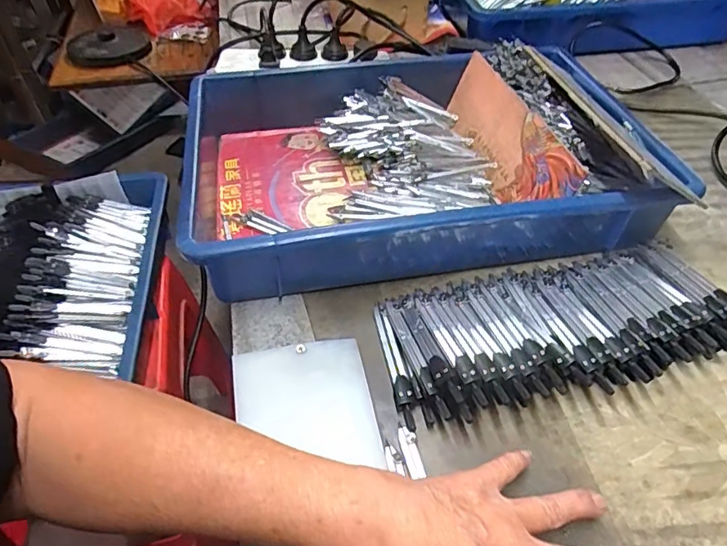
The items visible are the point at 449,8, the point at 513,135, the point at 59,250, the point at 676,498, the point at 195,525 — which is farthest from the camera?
the point at 449,8

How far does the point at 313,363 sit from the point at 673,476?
252mm

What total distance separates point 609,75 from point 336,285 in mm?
534

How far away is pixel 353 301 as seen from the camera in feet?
1.406

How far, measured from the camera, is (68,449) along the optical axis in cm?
24.7

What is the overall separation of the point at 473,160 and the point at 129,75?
2.233 ft

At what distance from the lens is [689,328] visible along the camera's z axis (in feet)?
1.219

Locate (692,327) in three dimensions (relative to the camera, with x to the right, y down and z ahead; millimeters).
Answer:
(243, 40, 372)

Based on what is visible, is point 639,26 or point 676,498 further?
point 639,26

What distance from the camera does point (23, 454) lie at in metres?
0.246

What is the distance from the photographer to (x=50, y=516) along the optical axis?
0.254 metres

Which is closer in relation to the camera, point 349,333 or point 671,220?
point 349,333

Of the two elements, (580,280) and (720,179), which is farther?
(720,179)

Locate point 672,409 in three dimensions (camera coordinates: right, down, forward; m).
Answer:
(0.220, 0.098, 0.358)

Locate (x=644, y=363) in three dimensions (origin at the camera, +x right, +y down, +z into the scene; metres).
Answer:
(0.198, 0.064, 0.355)

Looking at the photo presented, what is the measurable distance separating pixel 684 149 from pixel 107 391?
607 millimetres

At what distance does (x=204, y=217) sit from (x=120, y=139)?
1.336 m

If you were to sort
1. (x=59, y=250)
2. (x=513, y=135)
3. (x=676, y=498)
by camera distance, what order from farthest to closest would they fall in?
(x=59, y=250) → (x=513, y=135) → (x=676, y=498)

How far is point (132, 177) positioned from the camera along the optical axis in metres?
0.698

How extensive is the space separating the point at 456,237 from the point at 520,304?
0.276ft

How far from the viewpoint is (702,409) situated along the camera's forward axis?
35.9cm

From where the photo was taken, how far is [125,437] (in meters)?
0.252

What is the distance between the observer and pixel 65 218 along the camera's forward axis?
0.608 m
